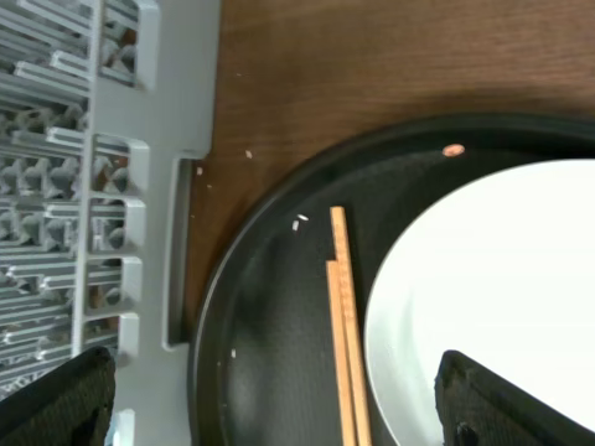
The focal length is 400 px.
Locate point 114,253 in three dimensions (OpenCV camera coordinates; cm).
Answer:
(-12.2, 2.0, 26.1)

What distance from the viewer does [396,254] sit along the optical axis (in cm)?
22.4

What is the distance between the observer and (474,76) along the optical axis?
0.747 ft

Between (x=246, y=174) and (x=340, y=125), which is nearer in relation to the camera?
(x=340, y=125)

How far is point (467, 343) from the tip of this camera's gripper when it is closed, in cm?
16.4

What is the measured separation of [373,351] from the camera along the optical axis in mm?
231

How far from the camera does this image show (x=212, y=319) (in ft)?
0.990

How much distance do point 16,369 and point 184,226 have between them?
0.224 metres

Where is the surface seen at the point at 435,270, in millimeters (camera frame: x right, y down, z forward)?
(77, 27, 229)

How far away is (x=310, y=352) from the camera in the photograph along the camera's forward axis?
272 mm

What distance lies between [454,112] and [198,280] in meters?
0.222

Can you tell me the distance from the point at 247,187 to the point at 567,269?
0.202 m

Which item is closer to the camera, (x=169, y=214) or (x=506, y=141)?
(x=506, y=141)

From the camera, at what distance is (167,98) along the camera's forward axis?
0.282 metres

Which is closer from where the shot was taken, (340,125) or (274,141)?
(340,125)

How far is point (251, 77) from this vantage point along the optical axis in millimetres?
303

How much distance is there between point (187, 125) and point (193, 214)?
73mm

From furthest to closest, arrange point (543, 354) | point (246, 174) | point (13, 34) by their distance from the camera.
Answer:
point (13, 34), point (246, 174), point (543, 354)

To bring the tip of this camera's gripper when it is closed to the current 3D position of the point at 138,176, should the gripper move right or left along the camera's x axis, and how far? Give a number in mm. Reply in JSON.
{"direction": "left", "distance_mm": 105}

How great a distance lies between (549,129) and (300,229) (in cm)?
15.0

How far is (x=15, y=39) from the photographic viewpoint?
1.248ft

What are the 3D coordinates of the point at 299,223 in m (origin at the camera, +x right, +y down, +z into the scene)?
(0.001, 0.000, 0.276)

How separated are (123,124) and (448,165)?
20.1 centimetres

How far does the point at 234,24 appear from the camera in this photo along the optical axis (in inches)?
12.25

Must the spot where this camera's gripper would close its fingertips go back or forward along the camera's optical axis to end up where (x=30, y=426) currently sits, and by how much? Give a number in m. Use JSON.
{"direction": "back", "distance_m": 0.033}

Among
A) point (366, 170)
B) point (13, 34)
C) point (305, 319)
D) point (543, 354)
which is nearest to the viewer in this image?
point (543, 354)

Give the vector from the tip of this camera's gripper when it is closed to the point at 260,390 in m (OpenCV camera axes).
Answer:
(-0.021, 0.088, 0.197)
